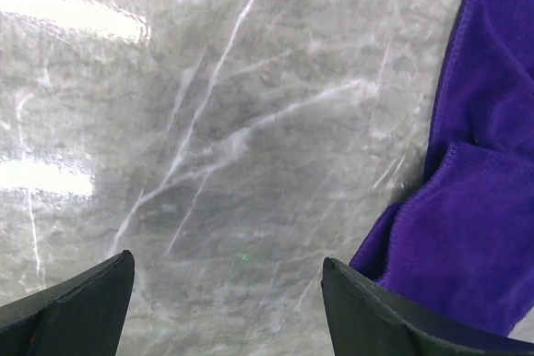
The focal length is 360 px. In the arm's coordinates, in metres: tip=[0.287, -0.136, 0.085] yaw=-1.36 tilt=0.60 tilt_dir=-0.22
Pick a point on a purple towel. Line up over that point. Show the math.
Purple towel: at (487, 229)
Going straight down, the gripper lands at: (198, 210)
Offset right in the picture ≈ 0.222 m
Offset up in the picture ≈ -0.030 m
Picture right, in the arm's axes = (cos(yaw), sin(yaw)) = (cos(-1.36), sin(-1.36)) = (0.209, -0.978)
Picture up, in the arm's axes = (-sin(yaw), cos(yaw)) = (0.978, 0.209)
Move = offset right · picture right + offset up · picture up = 0.222 · (0.209, -0.978) + (-0.030) · (0.978, 0.209) = (0.017, -0.223) m
Goal = tip + move = (0.287, -0.136) + (0.017, -0.223) = (0.304, -0.359) m
Distance to move = √(0.017² + (-0.223)²) = 0.224 m
Already lined up (within 0.02 m)? 0.224 ≥ 0.02, so no
